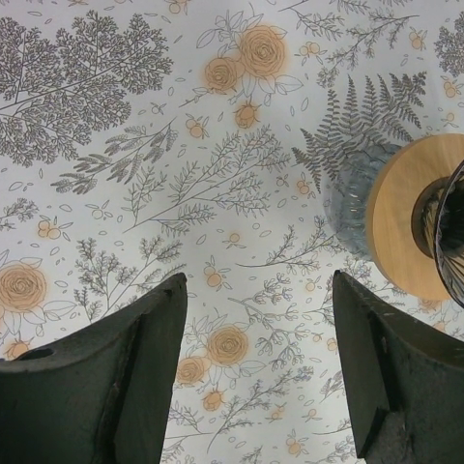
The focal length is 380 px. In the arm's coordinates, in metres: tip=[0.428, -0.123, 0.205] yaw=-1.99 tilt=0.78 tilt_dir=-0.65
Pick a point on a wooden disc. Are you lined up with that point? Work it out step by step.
Wooden disc: pixel (428, 159)
Where the gripper would land if lowered straight down: (211, 232)
Gap right in the image ≈ 0.139 m
Gap up in the image ≈ 0.057 m
Image right, in the arm's axes = (cos(yaw), sin(yaw)) = (cos(-1.99), sin(-1.99)) = (-0.407, -0.913)
Image up, in the arm's axes = (-sin(yaw), cos(yaw)) = (0.913, -0.407)
Move = gap right × image right + gap up × image up = 0.139 × (-0.407, -0.913) + 0.057 × (0.913, -0.407) = (-0.005, -0.150) m
Goal = tip + move = (0.428, -0.123) + (-0.005, -0.150) = (0.423, -0.273) m
Distance to move = √((-0.005)² + (-0.150)²) = 0.150 m
Lined up (within 0.02 m)? 0.150 ≥ 0.02, so no
